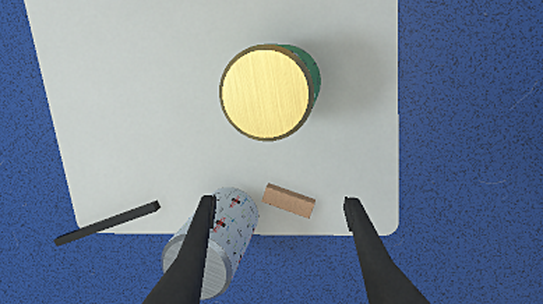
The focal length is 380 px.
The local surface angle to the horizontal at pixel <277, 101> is 0°.
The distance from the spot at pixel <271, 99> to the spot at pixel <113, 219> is 28.6 cm.
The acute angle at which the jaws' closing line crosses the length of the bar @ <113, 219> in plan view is 24°.
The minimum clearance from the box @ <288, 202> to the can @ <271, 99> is 7.4 cm.
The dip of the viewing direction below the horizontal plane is 72°.
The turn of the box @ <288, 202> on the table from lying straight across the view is 17°.
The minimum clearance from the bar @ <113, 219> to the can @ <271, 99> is 17.2 cm.
